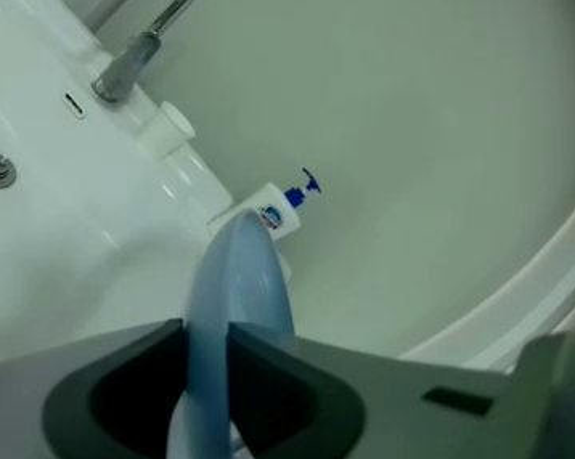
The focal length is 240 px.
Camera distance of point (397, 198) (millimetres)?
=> 686 mm
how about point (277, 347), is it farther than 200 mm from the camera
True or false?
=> False
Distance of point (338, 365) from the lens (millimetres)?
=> 76 mm
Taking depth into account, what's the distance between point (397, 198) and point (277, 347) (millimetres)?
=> 684 mm
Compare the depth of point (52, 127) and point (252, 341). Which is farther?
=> Point (52, 127)
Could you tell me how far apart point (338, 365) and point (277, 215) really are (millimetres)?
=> 330 mm
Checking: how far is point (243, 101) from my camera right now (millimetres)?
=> 504 mm
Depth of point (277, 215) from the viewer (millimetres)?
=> 398 mm
